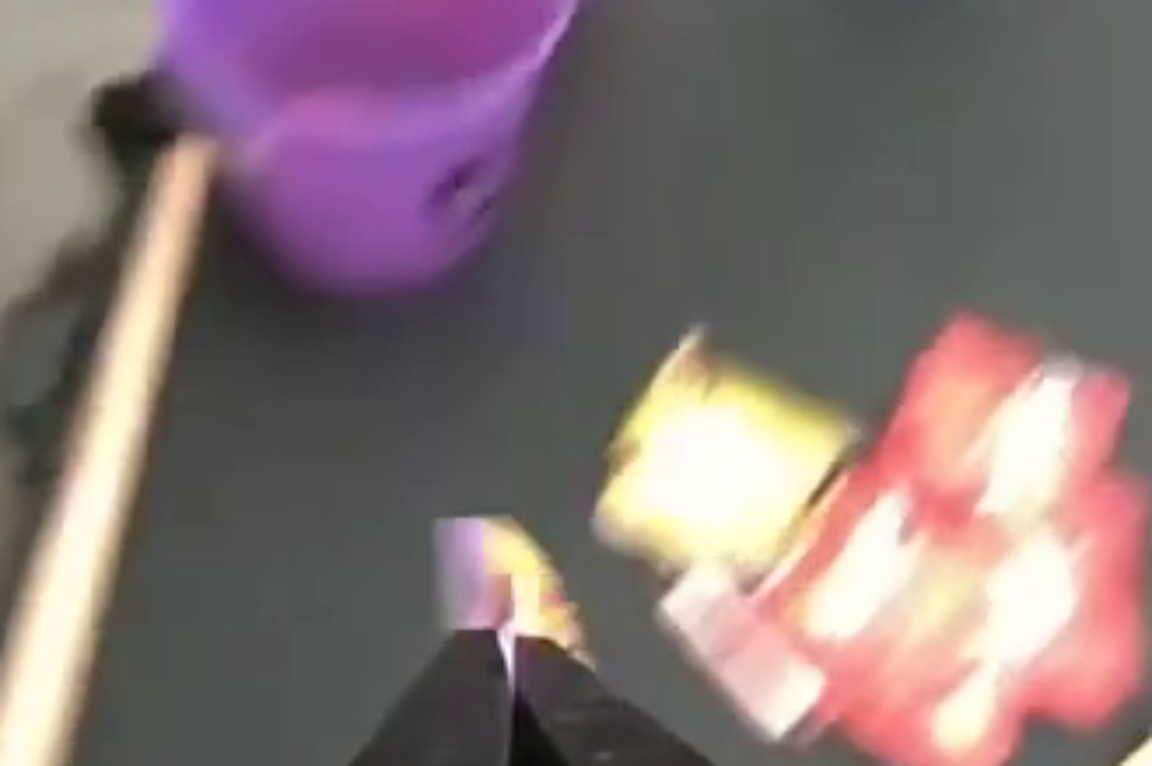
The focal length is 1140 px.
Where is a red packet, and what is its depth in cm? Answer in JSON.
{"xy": [1010, 410], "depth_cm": 43.5}
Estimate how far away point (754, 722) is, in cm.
39.3
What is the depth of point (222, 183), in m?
0.491
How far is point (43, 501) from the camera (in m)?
0.434
